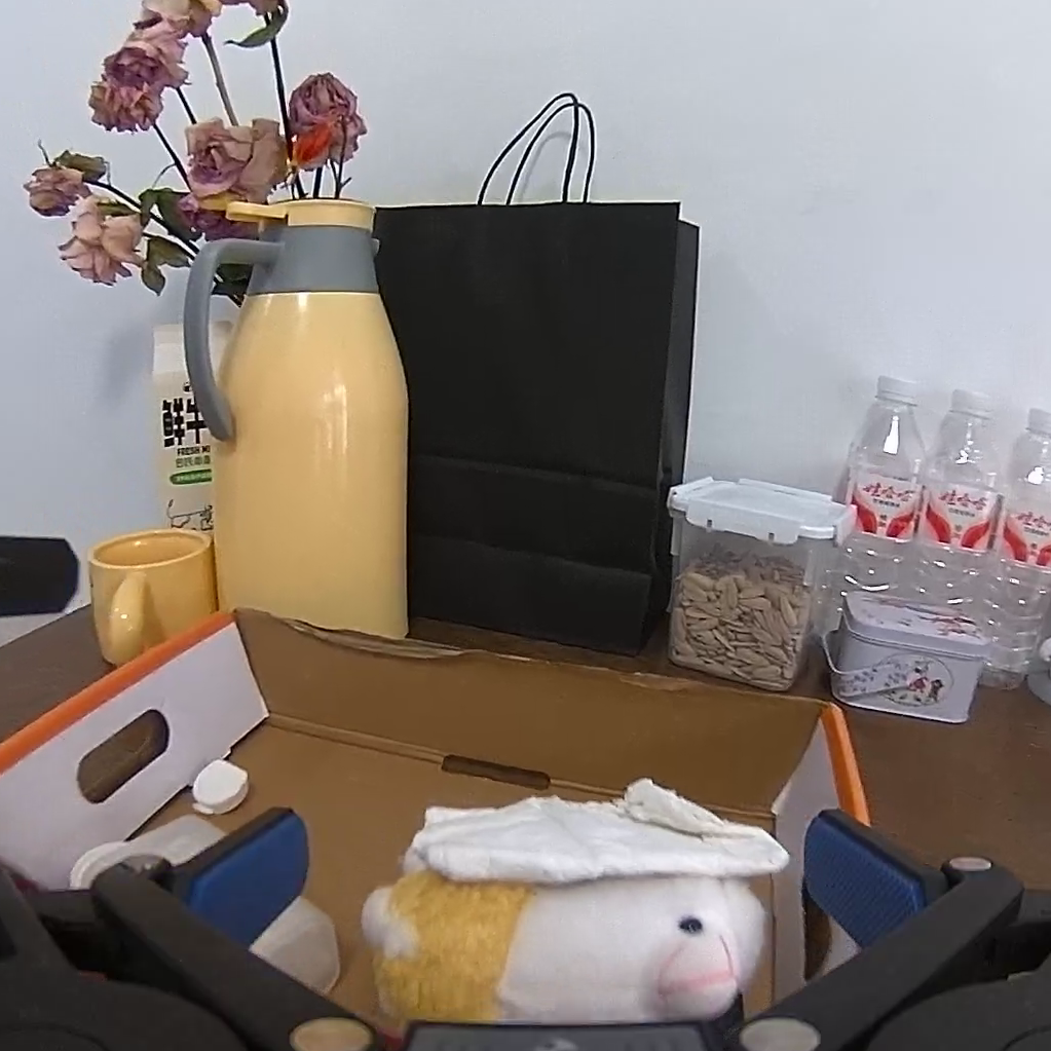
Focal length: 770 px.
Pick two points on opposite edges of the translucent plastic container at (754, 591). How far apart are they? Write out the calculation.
Real span: about 11.8 cm
Opposite edges: (677, 569), (836, 599)
Span in the image = sqrt((836 - 677)^2 + (599 - 569)^2) = 162 px
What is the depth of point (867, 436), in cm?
55.9
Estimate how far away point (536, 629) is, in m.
0.588
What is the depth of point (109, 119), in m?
0.457
